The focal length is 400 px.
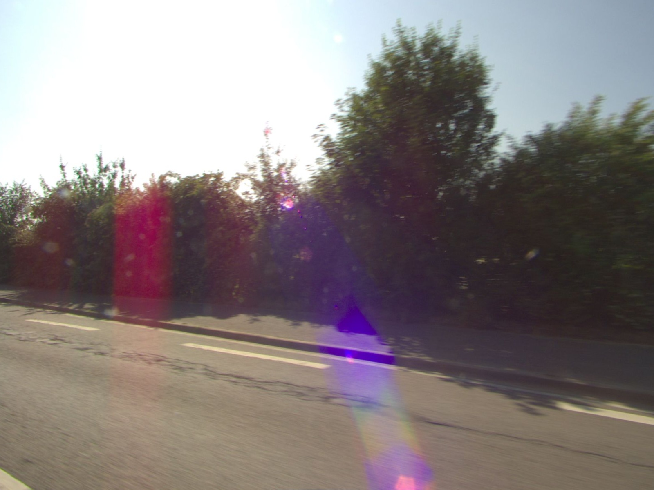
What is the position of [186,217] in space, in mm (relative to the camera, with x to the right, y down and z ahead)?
(-4797, -899, 13550)

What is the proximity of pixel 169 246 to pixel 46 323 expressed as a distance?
4.76m

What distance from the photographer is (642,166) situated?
689 centimetres

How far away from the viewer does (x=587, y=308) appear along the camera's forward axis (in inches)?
297

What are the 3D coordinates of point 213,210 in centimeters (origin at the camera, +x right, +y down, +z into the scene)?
(-393, -116, 1375)

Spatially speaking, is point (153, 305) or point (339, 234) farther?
point (153, 305)

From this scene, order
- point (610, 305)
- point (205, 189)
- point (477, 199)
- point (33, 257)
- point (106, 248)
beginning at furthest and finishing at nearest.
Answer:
point (33, 257) → point (106, 248) → point (205, 189) → point (477, 199) → point (610, 305)

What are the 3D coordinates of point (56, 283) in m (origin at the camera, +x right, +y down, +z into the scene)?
(-12.75, 1.74, 18.41)

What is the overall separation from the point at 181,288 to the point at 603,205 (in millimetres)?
12134

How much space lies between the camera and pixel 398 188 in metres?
9.16

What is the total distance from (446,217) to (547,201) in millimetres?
1871

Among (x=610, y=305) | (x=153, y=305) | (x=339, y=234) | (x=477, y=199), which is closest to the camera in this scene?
(x=610, y=305)

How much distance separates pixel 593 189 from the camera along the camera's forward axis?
6969mm

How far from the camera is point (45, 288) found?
17104mm

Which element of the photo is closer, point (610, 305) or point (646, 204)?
point (646, 204)

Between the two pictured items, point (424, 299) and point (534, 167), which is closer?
point (534, 167)

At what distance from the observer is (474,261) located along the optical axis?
8.39 meters

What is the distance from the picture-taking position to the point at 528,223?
7.78 metres

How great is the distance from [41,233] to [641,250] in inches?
863

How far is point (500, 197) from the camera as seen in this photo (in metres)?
8.04

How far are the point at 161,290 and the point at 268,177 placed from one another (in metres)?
5.37

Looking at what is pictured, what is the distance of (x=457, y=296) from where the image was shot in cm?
875

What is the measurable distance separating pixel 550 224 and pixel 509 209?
74 centimetres
